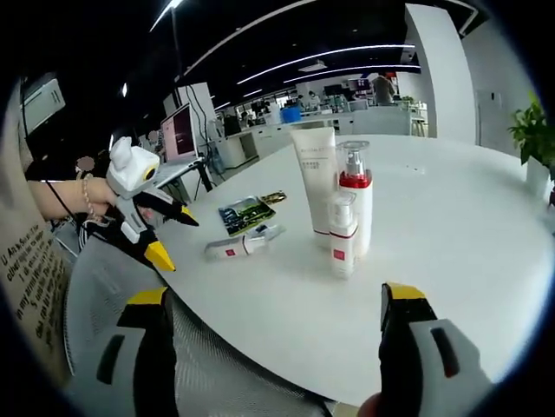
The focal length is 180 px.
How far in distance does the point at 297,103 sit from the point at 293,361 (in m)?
5.45

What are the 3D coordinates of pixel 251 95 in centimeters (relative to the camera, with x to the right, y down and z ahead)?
(-72.2, -331.8, 469.8)

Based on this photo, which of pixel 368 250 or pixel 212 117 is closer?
pixel 368 250

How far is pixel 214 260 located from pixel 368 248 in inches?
10.96

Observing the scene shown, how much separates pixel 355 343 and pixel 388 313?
125 millimetres

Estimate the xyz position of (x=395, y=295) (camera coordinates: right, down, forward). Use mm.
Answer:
(64, 47, 74)

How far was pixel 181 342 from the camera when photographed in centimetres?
17.9

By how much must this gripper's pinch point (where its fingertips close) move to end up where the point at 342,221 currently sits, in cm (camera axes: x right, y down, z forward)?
(5.8, -4.1, 5.3)

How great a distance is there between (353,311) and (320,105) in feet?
16.91

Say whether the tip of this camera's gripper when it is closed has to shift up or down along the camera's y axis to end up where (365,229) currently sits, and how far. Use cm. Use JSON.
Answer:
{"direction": "up", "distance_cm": 2.5}

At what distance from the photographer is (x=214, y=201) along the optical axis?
588 millimetres

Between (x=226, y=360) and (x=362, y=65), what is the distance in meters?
5.72

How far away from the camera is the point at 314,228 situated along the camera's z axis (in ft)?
0.92

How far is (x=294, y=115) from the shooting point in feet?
8.64

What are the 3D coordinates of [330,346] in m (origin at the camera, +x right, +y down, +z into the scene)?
(0.059, 0.151, 0.150)

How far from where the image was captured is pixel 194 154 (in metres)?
0.64

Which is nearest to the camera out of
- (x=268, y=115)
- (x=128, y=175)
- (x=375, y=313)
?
(x=375, y=313)

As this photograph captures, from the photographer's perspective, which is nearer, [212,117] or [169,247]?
[169,247]

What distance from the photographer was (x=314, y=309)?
0.20m

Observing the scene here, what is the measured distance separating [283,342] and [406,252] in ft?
0.72

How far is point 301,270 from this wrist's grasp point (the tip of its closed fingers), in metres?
0.14

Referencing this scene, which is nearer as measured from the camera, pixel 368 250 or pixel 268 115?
pixel 368 250

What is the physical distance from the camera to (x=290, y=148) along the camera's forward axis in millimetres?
1000

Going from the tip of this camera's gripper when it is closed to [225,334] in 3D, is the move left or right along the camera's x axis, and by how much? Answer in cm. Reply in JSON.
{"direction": "left", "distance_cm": 7.7}

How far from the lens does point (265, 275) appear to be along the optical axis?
26.9 centimetres

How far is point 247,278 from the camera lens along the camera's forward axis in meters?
0.27

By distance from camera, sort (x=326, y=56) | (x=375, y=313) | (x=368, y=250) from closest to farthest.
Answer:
(x=375, y=313) → (x=368, y=250) → (x=326, y=56)
